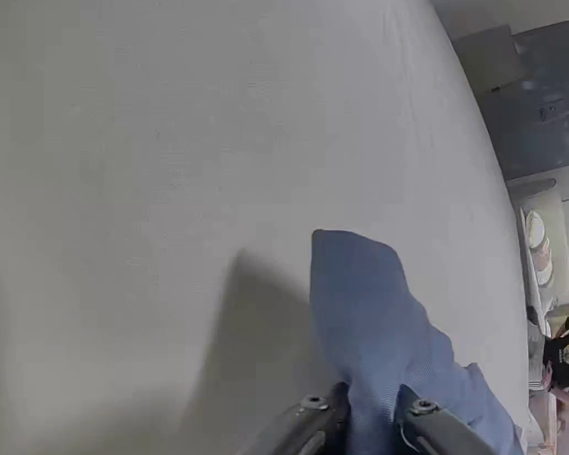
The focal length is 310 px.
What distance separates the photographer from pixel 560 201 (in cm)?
227.7

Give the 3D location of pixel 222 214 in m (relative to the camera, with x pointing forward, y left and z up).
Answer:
(0.137, 0.027, 0.006)

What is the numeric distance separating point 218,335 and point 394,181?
211mm

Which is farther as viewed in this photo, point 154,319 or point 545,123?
point 545,123

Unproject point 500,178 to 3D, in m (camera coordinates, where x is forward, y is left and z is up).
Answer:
(1.046, -0.855, 0.222)

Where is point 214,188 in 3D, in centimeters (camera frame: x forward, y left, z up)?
(13.6, 3.1, 1.7)

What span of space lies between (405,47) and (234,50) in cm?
37.6

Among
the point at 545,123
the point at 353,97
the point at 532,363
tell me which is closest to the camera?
the point at 353,97

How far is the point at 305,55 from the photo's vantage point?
8.19 inches

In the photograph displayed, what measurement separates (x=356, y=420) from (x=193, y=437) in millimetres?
63

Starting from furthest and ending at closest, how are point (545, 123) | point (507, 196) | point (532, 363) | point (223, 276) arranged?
point (545, 123), point (532, 363), point (507, 196), point (223, 276)

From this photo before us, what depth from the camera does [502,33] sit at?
1.328 meters

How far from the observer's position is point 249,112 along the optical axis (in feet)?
0.522

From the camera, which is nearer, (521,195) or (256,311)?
(256,311)

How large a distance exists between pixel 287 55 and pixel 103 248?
163mm

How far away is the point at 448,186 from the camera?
0.400m

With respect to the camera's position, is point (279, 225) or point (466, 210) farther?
point (466, 210)

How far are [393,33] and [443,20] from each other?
245.0cm

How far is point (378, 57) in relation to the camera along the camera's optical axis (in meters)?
0.316

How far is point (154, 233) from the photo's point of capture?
11.3 centimetres

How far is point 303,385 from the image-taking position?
0.441ft

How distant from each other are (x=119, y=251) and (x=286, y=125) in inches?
4.56

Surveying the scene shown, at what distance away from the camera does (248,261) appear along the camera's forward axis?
140 mm
